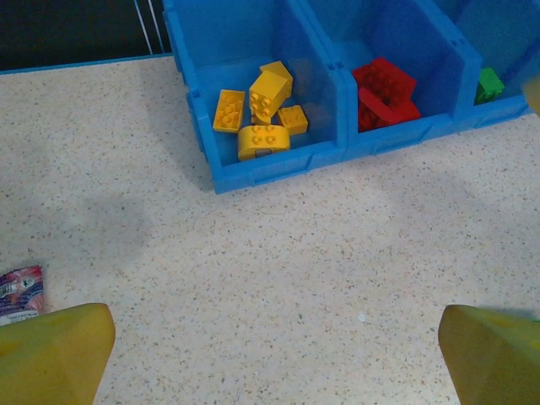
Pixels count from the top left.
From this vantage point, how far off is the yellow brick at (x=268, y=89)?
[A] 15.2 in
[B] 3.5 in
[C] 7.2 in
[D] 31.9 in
[A]

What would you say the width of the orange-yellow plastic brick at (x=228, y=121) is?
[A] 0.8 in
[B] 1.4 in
[B]

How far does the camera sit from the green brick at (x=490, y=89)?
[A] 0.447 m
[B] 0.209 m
[A]

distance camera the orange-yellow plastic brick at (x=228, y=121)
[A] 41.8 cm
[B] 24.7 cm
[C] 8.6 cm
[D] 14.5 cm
[A]

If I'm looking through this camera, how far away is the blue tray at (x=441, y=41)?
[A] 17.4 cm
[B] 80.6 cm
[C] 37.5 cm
[C]

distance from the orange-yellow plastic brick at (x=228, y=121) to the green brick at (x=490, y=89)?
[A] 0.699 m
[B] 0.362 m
[B]

